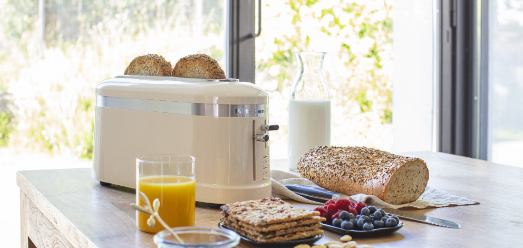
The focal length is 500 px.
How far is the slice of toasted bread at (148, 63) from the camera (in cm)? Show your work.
Endpoints: (125, 69), (172, 70)
Physical size ≈ 12.8 cm
Size in pixels = √((172 − 125)² + (70 − 69)²) = 47 px
Depth = focal length × physical size ÷ size in pixels = 500 × 12.8 ÷ 47 = 136.2 cm
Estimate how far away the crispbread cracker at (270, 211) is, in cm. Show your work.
Endpoints: (221, 206), (320, 217)
Physical size ≈ 17.5 cm
Size in pixels = √((320 − 221)² + (217 − 206)²) = 100 px
Depth = focal length × physical size ÷ size in pixels = 500 × 17.5 ÷ 100 = 87.5 cm
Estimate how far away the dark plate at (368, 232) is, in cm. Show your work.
Endpoints: (322, 227), (403, 226)
Physical size ≈ 15.0 cm
Size in pixels = √((403 − 322)² + (227 − 226)²) = 81 px
Depth = focal length × physical size ÷ size in pixels = 500 × 15.0 ÷ 81 = 92.6 cm
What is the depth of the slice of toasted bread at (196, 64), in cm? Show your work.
Endpoints: (172, 72), (225, 74)
Physical size ≈ 13.7 cm
Size in pixels = √((225 − 172)² + (74 − 72)²) = 53 px
Depth = focal length × physical size ÷ size in pixels = 500 × 13.7 ÷ 53 = 129.2 cm
